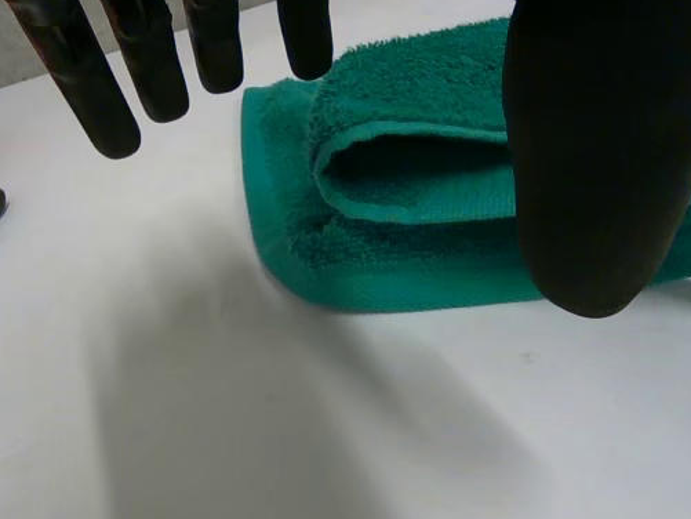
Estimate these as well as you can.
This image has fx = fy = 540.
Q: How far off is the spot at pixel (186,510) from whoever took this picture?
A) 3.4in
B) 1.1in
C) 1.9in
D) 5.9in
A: D) 5.9in
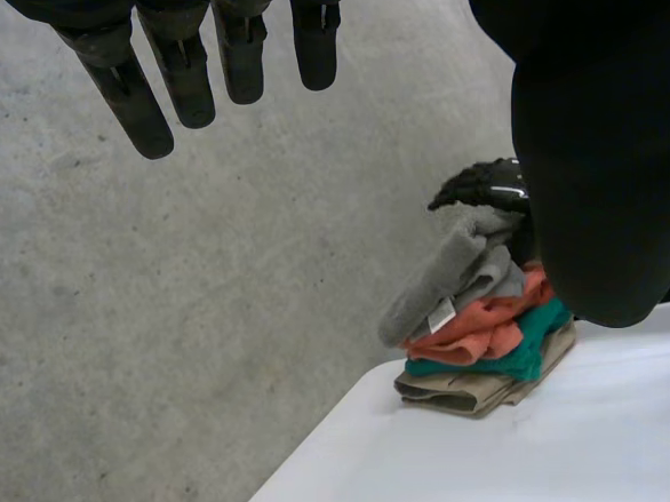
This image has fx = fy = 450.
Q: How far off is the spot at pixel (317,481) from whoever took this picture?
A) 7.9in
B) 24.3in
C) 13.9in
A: B) 24.3in
